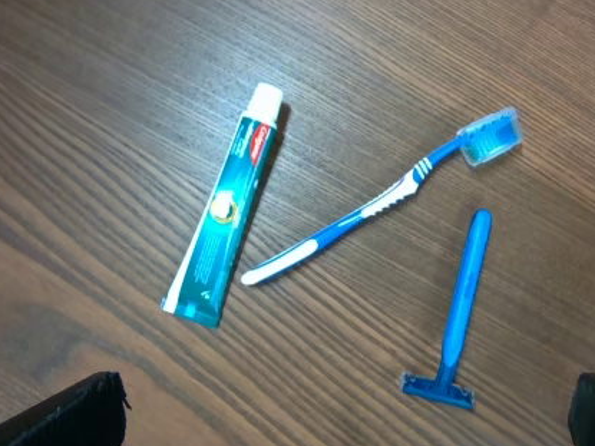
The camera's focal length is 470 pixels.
Would it be a mistake to describe the blue razor at pixel (438, 389) as being to the right of the teal toothpaste tube at pixel (195, 296) in this photo?
a) no
b) yes
=> a)
If a tool must reach the teal toothpaste tube at pixel (195, 296) from the side facing the blue razor at pixel (438, 389), is that right or left, from the camera's view?
a) right
b) left
=> a)
